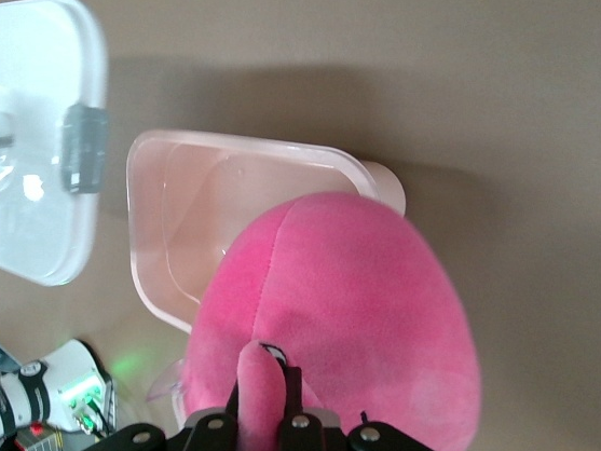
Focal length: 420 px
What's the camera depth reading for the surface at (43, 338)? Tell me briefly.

About 43.0 inches from the camera.

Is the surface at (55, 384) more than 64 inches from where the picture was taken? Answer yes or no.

no

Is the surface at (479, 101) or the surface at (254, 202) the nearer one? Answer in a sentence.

That's the surface at (479, 101).

